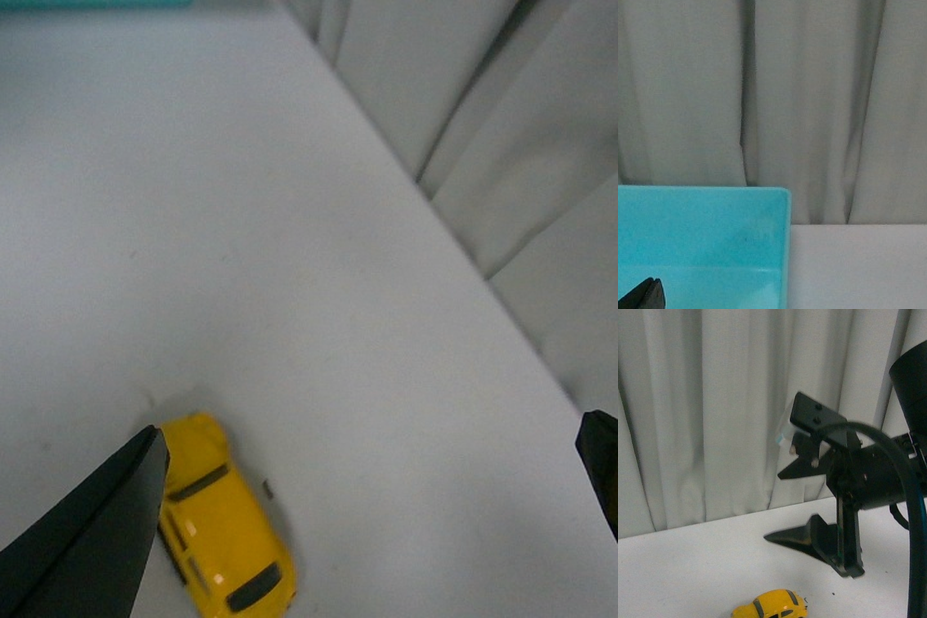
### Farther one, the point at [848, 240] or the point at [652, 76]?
The point at [848, 240].

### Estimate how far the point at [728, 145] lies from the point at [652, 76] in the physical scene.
10.1 centimeters.

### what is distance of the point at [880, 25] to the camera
40.7 centimeters.

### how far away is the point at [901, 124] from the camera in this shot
45.1 centimeters.

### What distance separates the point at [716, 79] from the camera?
42.3 centimeters.

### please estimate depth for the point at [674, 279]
46.0 centimeters.

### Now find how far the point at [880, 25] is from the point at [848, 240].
25.0 centimeters.

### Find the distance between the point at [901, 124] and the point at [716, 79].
19.5 centimeters.

